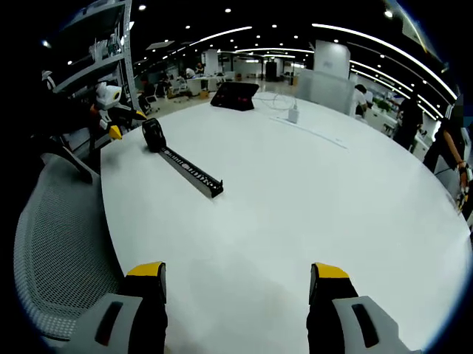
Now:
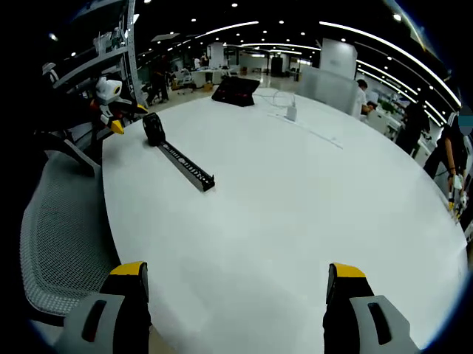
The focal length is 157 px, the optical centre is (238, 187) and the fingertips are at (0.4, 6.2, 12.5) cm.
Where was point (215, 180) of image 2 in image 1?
[223, 185]
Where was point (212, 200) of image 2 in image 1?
[219, 205]
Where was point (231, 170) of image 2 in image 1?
[236, 173]
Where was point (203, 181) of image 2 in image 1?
[211, 186]
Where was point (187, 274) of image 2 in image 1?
[193, 278]
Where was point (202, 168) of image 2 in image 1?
[209, 174]
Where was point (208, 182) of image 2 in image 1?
[216, 188]
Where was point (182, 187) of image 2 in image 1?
[188, 193]
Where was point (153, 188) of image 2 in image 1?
[156, 195]
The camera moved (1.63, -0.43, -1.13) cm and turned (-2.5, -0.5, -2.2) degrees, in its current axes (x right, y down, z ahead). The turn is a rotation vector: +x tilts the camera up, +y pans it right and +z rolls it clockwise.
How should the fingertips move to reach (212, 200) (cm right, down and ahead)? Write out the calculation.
In image 1: (219, 205)
Lens distortion: small
Without the rotation = (219, 205) rotated by (2.5, 0.5, 2.2) degrees = (220, 197)
Disparity in x = 220 − 212 = 8 px, too small to triangulate
Depth ≈ 25.2 cm
Right of the camera = (x − centre x) × depth / focal length = (212 − 238) × 25.2 / 157 = -4.2 cm
Down from the camera = (y − centre y) × depth / focal length = (200 − 187) × 25.2 / 157 = 2.1 cm
Offset = (right, down, depth) − fingertips = (-4.2, 2.1, 25.2) − (0.4, 6.2, 12.5) = (-4.6, -4.1, 12.7) cm
Is that point where the fingertips would close? no
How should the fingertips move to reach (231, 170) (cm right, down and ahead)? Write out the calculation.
In image 1: (236, 173)
Lens distortion: small
Without the rotation = (236, 173) rotated by (2.5, 0.5, 2.2) degrees = (238, 166)
Disparity in x = 238 − 231 = 7 px, too small to triangulate
Depth ≈ 30.1 cm
Right of the camera = (x − centre x) × depth / focal length = (231 − 238) × 30.1 / 157 = -1.3 cm
Down from the camera = (y − centre y) × depth / focal length = (170 − 187) × 30.1 / 157 = -3.3 cm
Offset = (right, down, depth) − fingertips = (-1.3, -3.3, 30.1) − (0.4, 6.2, 12.5) = (-1.7, -9.5, 17.6) cm
Is that point where the fingertips would close? no
